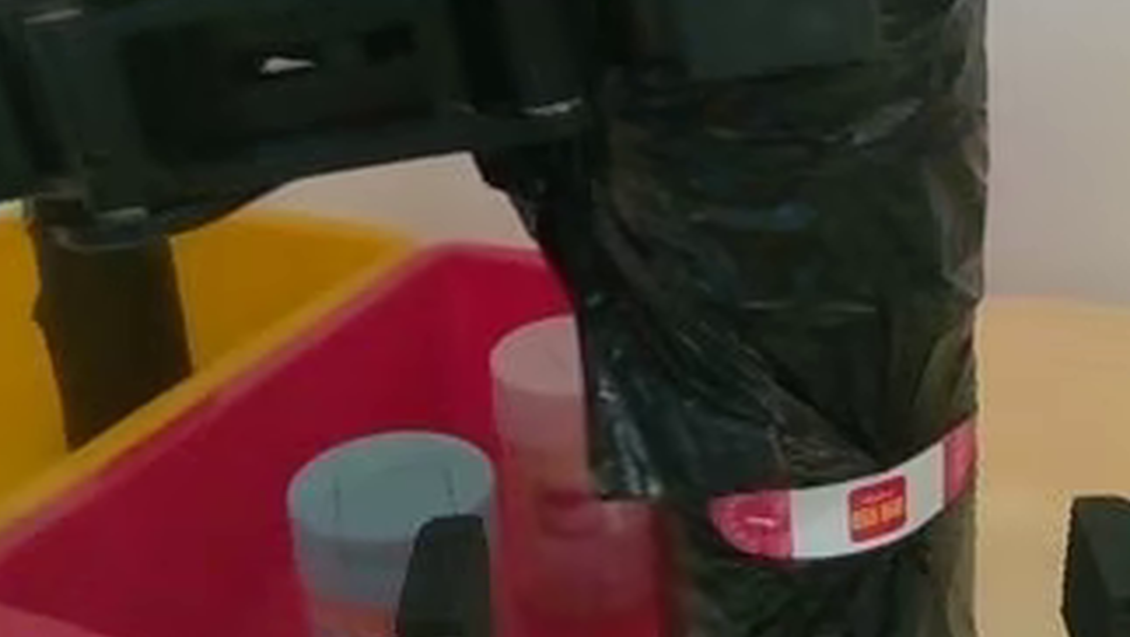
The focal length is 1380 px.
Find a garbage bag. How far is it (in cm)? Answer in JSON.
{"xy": [764, 246], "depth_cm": 15.2}
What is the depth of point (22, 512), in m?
0.345
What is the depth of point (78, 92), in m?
0.122
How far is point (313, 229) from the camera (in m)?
0.532
